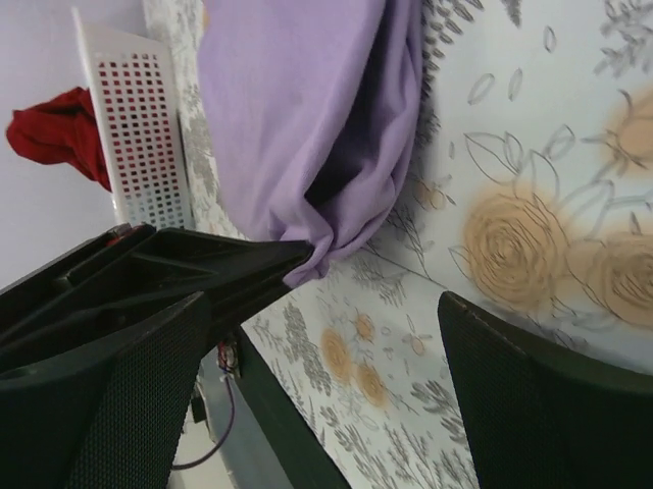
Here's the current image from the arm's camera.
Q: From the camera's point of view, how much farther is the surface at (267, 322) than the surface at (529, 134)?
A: 281 mm
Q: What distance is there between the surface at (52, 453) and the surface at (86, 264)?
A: 116 mm
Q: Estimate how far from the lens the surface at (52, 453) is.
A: 65 mm
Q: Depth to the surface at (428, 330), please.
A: 189 mm
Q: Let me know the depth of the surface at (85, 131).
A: 542 mm
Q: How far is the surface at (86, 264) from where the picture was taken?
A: 164 mm
